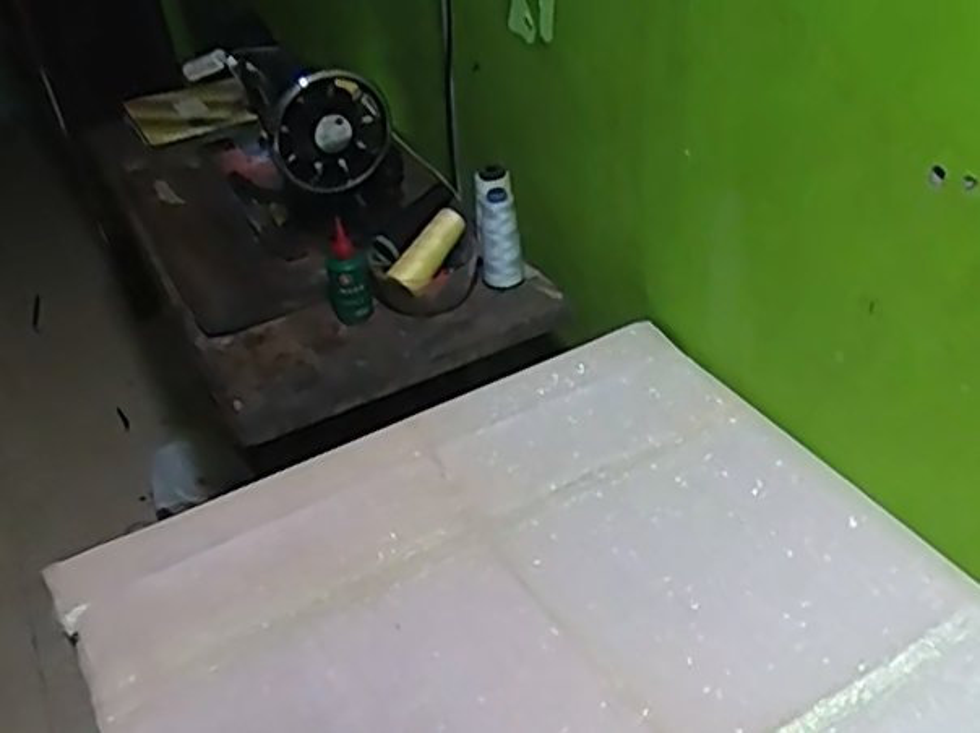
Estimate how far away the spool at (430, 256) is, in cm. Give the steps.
Edge pixels: (461, 215), (401, 285)
Physical size ≈ 10.1 cm
Size in the image = √((461 - 401)² + (285 - 215)²) = 92 px
Focal length ≈ 950 px
Distance from the camera = focal length · physical size / size in the image = 950 · 10.1 / 92 = 104.3 cm
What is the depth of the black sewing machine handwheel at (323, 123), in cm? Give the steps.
Edge pixels: (329, 69), (329, 194)
Physical size ≈ 13.8 cm
Size in the image = 194 - 69 = 125 px
Distance from the camera = focal length · physical size / size in the image = 950 · 13.8 / 125 = 104.9 cm
